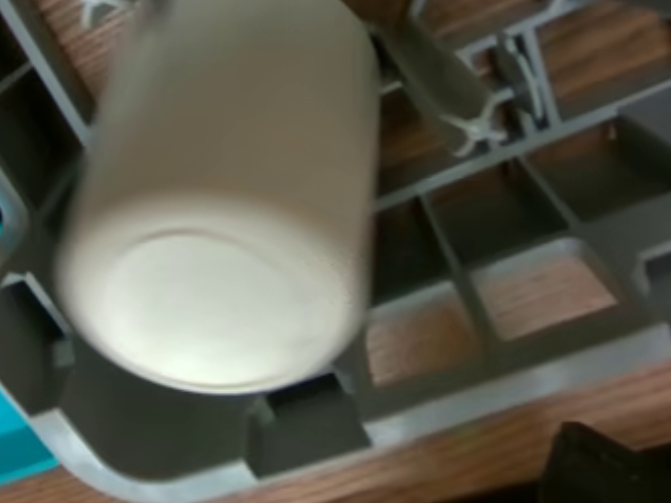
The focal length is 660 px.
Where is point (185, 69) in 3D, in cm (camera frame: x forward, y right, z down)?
(12.1, -2.9, -3.5)

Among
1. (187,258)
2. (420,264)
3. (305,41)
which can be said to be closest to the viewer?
(187,258)

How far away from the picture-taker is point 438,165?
0.218 meters

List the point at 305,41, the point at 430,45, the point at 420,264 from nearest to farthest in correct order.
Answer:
1. the point at 305,41
2. the point at 430,45
3. the point at 420,264

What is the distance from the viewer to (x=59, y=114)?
0.197 meters

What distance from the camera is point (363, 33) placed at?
0.161m

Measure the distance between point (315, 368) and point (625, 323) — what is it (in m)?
0.068

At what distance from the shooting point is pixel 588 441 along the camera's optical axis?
92 mm

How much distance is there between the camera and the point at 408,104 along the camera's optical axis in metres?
0.214

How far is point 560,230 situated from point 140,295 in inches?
4.62

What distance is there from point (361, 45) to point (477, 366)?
0.255ft

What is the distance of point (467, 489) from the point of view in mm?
304

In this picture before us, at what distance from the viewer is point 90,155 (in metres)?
0.123

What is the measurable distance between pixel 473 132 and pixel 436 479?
22.1 cm

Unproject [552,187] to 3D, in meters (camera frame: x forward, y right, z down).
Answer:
(0.205, 0.063, -0.019)

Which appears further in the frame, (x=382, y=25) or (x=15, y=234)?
(x=382, y=25)

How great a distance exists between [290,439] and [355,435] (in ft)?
0.054

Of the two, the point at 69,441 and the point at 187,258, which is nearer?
the point at 187,258

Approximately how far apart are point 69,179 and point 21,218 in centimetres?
3.2

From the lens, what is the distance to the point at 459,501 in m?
0.297

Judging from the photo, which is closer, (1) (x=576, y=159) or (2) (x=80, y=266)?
(2) (x=80, y=266)

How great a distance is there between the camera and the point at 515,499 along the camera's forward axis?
0.982ft

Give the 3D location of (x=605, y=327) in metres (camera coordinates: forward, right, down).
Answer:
(0.149, 0.056, 0.016)
